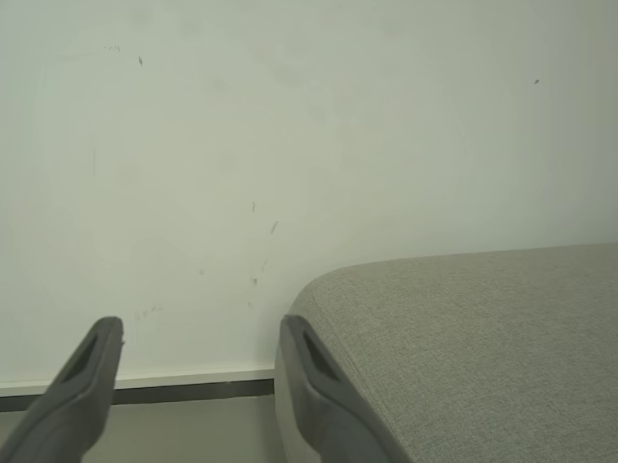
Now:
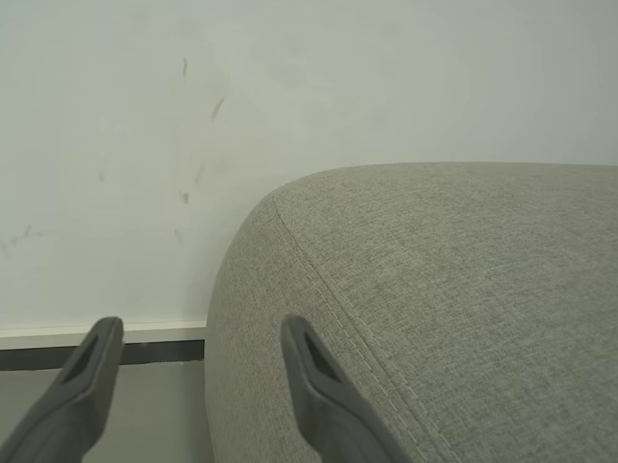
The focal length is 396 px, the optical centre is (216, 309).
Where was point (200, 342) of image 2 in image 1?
[271, 381]
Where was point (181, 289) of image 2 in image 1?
[252, 342]
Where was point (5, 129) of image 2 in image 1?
[147, 252]
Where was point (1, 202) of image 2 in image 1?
[140, 293]
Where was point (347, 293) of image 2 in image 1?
[343, 341]
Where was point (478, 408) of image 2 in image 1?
[388, 383]
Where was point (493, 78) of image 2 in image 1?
[456, 191]
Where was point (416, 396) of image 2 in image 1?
[367, 381]
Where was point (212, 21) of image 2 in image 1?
[267, 184]
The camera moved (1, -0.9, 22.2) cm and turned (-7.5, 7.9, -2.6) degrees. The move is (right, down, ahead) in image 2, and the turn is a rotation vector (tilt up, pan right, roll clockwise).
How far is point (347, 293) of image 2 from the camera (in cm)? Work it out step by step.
Same point in image 1: (343, 341)
Lens distortion: small
With the camera's turn undone = (343, 341) rotated by (7.5, -7.9, 2.6) degrees = (284, 293)
Parallax in x = 284 - 347 = -63 px
Pixels from centre = 284 - 216 = 68 px
Depth = (focal length · move right - pixels from centre · move ahead) / parallax = (396 · 1 - 68 · 22.2) / (-63) = (396 - 1509.6) / (-63) = -1113.6 / (-63) = 17.7 cm
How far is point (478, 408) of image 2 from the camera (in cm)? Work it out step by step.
Same point in image 1: (388, 383)
Lens distortion: too large to triangulate
Depth by eye ≈ 12.3 cm
